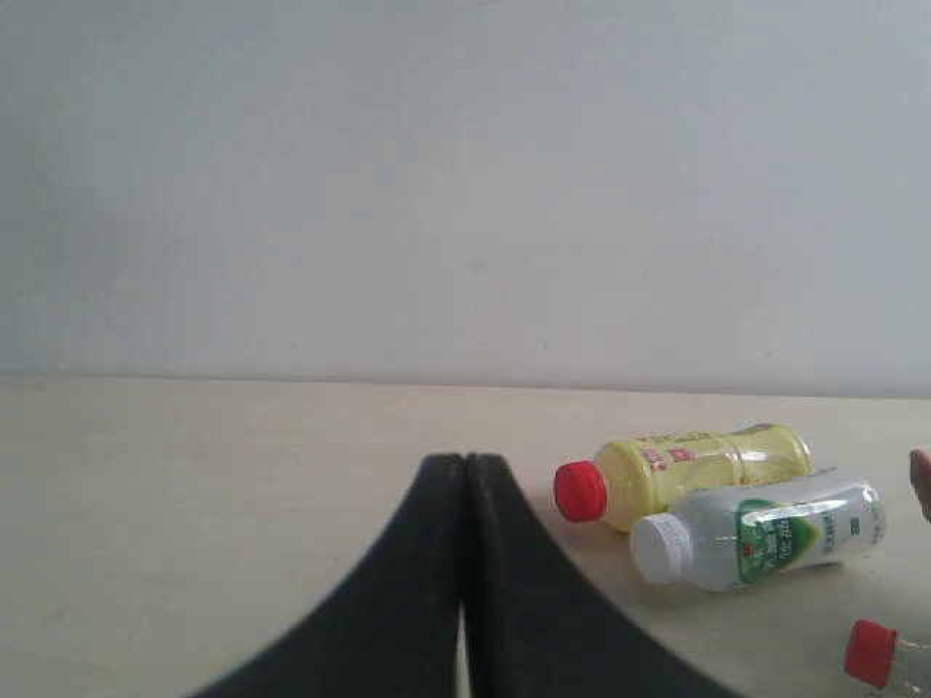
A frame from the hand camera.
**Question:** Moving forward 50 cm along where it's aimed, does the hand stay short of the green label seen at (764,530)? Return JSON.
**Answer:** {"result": false}

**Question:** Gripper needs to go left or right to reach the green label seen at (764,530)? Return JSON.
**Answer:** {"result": "right"}

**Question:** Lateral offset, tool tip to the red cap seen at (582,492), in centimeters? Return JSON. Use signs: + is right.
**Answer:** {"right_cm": 8.0}

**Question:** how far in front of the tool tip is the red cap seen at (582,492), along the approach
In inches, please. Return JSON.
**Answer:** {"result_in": 12.4}

